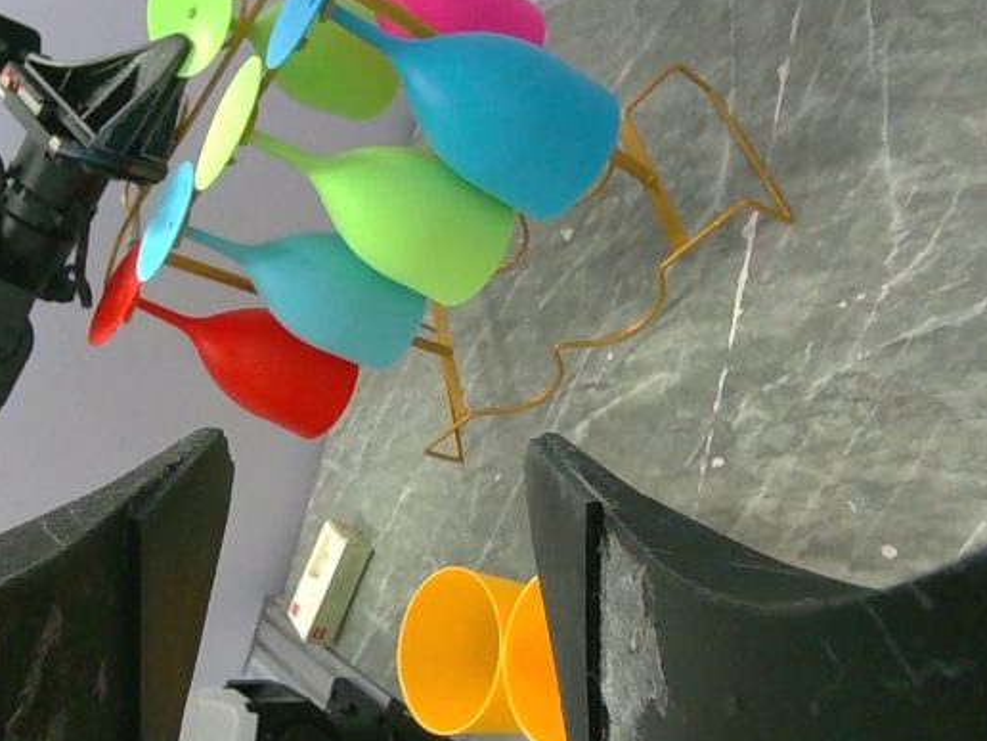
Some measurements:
Query: What is the projected distance from the fingertips to the disc seen at (190, 0) along the approach direction?
Options: 172 mm | 357 mm | 742 mm
Result: 357 mm
Query: How much lateral travel brings the tool tip in line with the disc seen at (190, 0)?
Options: 125 mm to the right | 125 mm to the left
Result: 125 mm to the left
